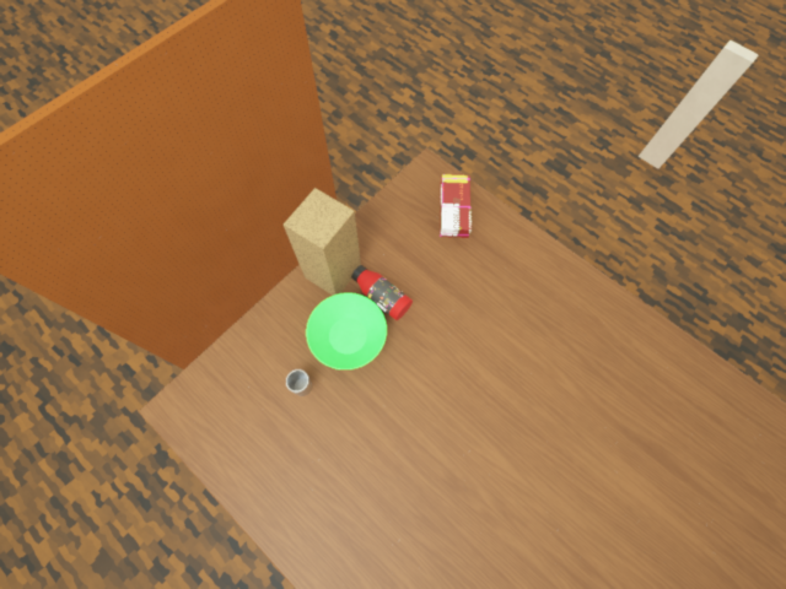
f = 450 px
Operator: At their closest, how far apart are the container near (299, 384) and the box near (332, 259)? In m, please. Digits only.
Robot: 0.146
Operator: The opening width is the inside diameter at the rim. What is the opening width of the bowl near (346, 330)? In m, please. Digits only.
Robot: 0.128
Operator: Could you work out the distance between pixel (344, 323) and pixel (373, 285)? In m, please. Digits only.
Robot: 0.084
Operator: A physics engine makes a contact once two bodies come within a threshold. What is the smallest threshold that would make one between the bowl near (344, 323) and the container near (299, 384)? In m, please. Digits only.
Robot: 0.030
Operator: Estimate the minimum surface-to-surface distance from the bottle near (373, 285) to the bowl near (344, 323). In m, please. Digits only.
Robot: 0.007
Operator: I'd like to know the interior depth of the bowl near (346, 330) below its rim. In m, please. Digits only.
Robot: 0.030
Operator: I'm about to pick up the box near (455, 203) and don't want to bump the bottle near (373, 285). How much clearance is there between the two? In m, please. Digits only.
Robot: 0.140
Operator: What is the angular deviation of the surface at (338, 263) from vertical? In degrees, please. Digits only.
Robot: 0
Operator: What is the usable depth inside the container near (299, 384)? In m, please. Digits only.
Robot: 0.049
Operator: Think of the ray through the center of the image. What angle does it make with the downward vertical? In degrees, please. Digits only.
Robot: 22
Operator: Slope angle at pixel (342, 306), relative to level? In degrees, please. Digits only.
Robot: 43
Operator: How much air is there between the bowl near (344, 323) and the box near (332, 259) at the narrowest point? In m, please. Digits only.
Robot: 0.008
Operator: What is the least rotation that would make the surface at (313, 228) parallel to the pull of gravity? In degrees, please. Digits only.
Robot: 90
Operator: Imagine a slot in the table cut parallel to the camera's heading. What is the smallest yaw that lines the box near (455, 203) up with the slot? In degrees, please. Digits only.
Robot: 1
